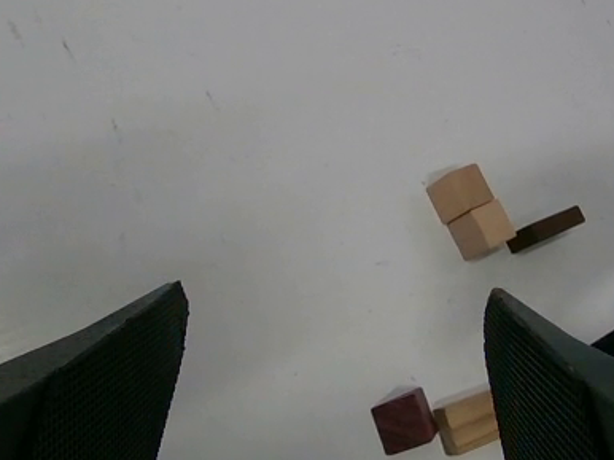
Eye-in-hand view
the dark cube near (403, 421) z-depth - 37.4 cm
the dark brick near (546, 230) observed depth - 45.9 cm
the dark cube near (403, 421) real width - 3.4 cm
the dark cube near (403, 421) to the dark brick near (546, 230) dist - 18.1 cm
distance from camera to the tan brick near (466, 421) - 39.0 cm
